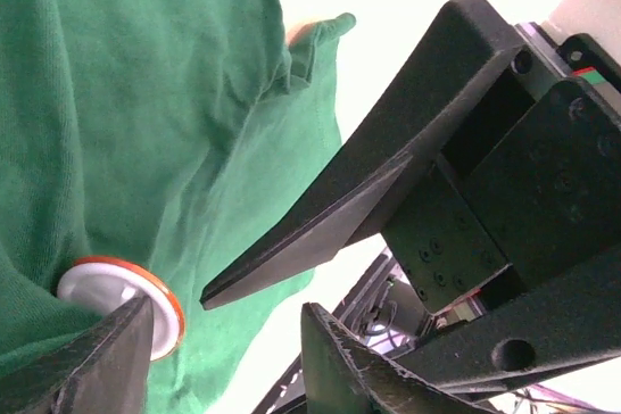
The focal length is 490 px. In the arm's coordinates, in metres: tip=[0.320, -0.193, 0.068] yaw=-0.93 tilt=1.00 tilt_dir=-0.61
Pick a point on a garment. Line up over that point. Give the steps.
Garment: at (38, 108)
Spot straight below the gripper: (104, 250)
Gap right in the picture ≈ -0.015 m
Gap up in the picture ≈ 0.056 m
Picture right, in the arm's axes = (cos(yaw), sin(yaw)) = (cos(-0.93), sin(-0.93)) = (0.598, -0.802)
Picture up, in the arm's axes = (-sin(yaw), cos(yaw)) = (0.802, 0.598)
Move = gap right * picture right + gap up * picture up = -0.015 * (0.598, -0.802) + 0.056 * (0.802, 0.598) = (0.036, 0.046) m
Goal = tip + move = (0.320, -0.193) + (0.036, 0.046) = (0.356, -0.147) m
Distance to move = sqrt(0.036^2 + 0.046^2) = 0.058 m
Lined up already (within 0.02 m)? 0.058 >= 0.02, so no
